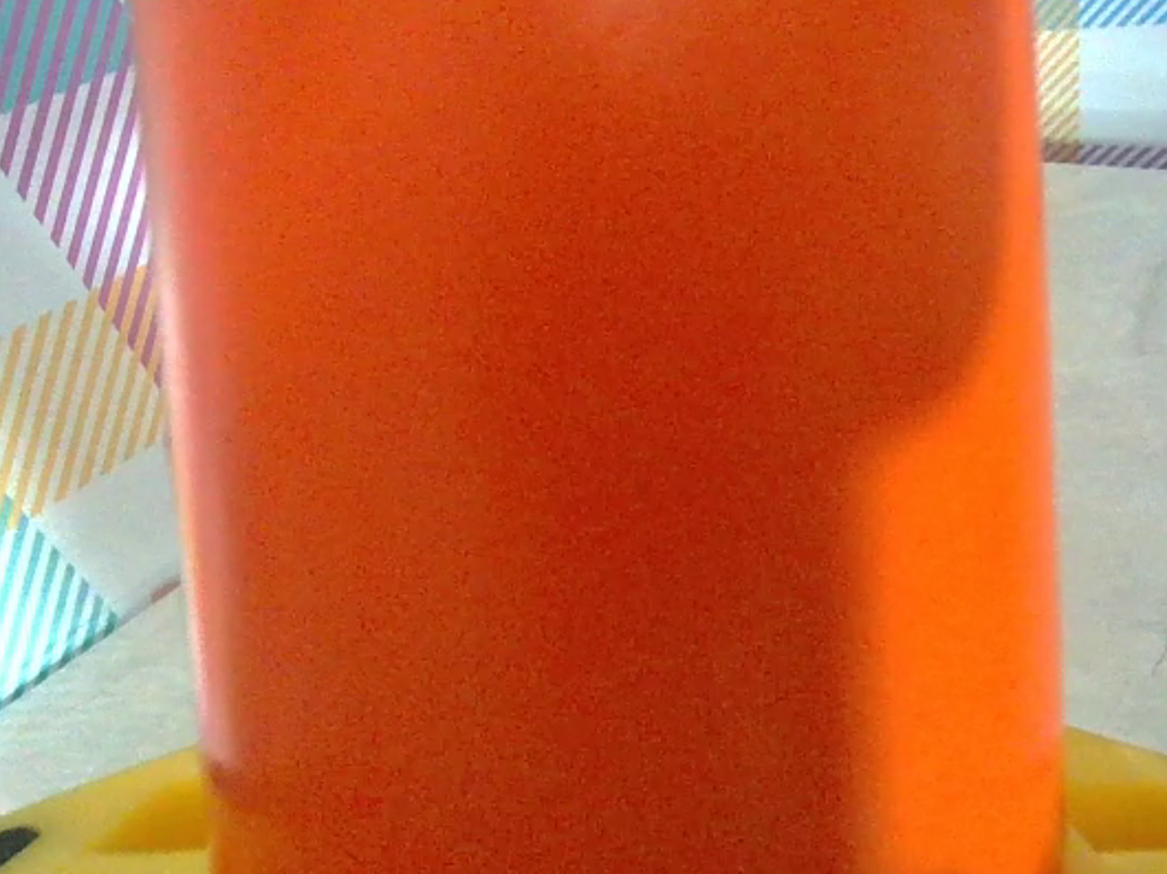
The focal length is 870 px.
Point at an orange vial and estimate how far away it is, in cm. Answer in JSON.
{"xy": [600, 408], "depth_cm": 4.6}
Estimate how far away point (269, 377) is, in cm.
4.8
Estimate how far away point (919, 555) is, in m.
0.049
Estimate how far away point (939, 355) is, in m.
0.049
